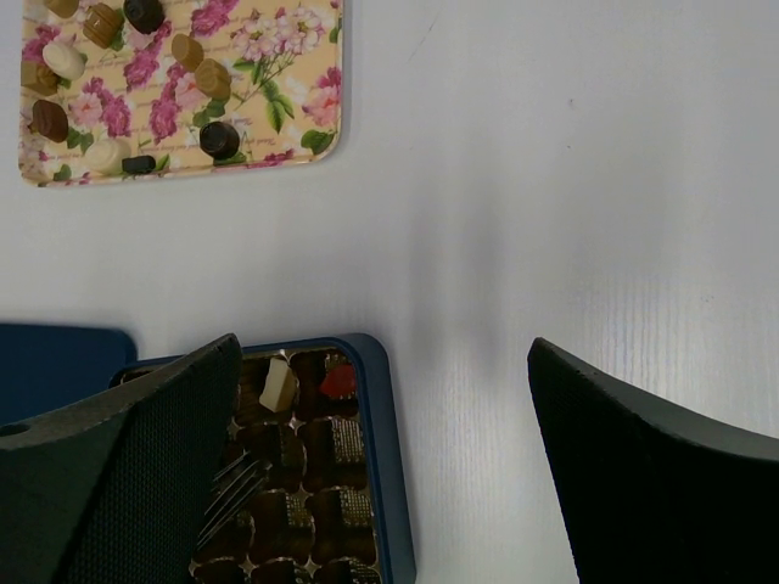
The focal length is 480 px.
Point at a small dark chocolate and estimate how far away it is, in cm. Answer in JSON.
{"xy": [220, 140], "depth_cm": 34.8}
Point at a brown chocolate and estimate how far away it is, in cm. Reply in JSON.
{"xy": [50, 118], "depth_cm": 39.5}
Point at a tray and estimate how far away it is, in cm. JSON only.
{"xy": [134, 96], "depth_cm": 38.7}
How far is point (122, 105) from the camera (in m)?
0.390
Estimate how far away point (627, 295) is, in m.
0.290
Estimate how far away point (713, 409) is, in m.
0.276
